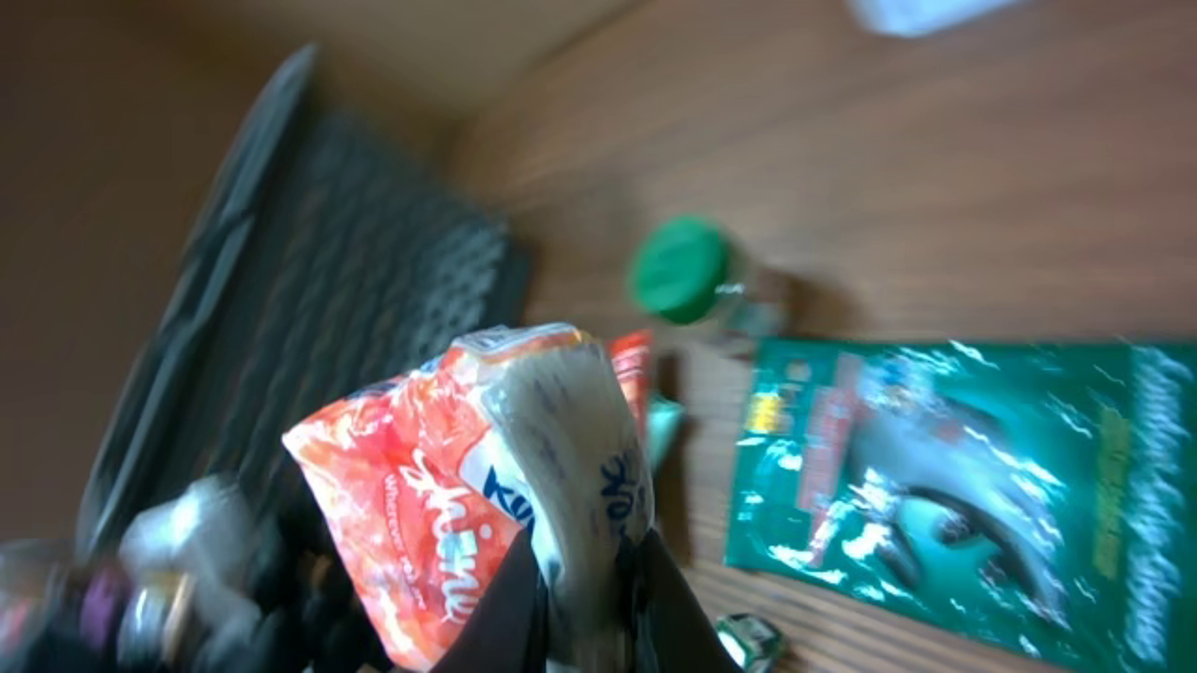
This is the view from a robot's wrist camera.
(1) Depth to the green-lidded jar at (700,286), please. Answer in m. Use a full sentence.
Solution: The green-lidded jar at (700,286) is at a depth of 0.343 meters.
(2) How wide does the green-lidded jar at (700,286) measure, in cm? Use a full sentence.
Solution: The true width of the green-lidded jar at (700,286) is 5.9 centimeters.
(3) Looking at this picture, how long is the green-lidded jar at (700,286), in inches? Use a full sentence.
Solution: In the real world, the longest dimension of the green-lidded jar at (700,286) is about 4.0 inches.
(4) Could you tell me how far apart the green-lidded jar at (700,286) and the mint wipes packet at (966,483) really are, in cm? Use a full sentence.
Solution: Going straight from the green-lidded jar at (700,286) to the mint wipes packet at (966,483) covers 16.0 centimeters.
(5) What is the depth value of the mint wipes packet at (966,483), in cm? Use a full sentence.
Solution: The mint wipes packet at (966,483) is at a depth of 27.1 centimeters.
